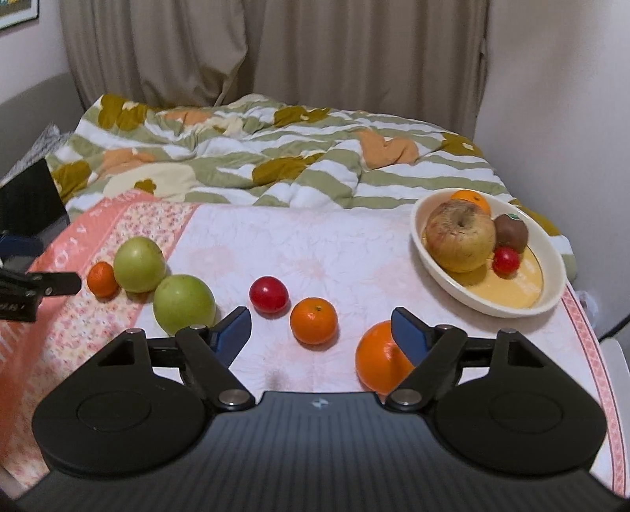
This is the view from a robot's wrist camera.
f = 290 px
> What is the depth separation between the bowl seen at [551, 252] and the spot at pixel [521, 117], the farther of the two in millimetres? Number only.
558
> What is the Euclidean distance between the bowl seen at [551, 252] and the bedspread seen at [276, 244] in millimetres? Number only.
329
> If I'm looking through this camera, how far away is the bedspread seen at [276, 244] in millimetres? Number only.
309
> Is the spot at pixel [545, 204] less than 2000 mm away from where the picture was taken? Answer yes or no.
Yes.
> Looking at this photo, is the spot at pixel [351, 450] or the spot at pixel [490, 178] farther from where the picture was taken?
spot at pixel [490, 178]
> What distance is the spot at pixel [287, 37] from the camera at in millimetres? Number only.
1089
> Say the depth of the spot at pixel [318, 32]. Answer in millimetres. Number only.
1083
